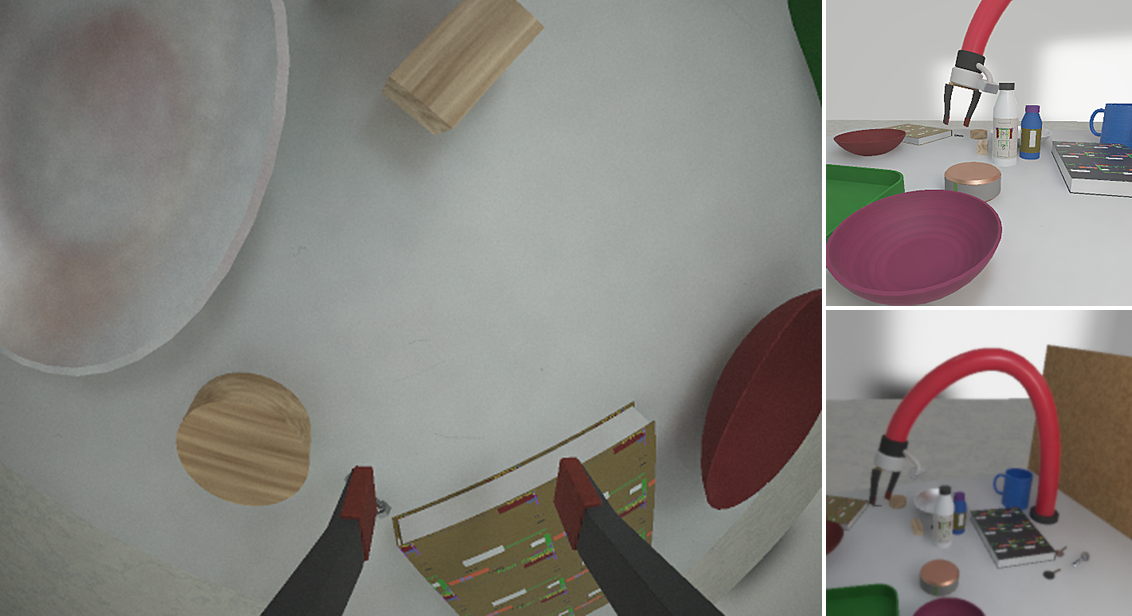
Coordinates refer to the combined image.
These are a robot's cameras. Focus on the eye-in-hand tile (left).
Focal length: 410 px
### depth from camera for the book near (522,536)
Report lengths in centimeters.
About 18cm

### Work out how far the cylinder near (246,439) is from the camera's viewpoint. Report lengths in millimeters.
About 132mm

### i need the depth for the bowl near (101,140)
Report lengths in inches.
About 4in

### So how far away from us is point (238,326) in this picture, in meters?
About 0.14m

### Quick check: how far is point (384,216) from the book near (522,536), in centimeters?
About 17cm

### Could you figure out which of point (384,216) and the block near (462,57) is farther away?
Point (384,216)

